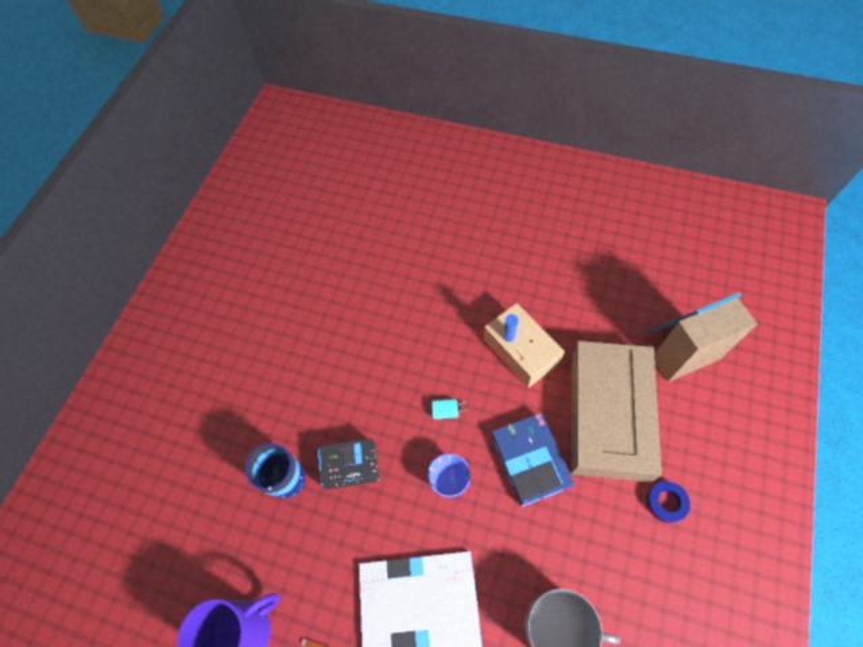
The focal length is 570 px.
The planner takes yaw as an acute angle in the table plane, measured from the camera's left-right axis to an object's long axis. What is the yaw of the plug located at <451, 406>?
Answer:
4°.
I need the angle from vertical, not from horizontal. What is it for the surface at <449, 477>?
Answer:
90°.
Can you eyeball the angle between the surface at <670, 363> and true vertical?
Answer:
0°.
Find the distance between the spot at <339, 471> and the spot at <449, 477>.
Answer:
165 millimeters.
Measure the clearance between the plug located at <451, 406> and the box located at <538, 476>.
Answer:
51 millimeters.
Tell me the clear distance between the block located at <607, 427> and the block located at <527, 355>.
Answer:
21 millimeters.
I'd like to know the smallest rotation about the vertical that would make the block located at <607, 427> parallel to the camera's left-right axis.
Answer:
84°.
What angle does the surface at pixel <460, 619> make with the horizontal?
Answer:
0°.
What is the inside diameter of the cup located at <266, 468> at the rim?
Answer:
59 millimeters.
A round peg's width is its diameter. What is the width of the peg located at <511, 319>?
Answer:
20 millimeters.
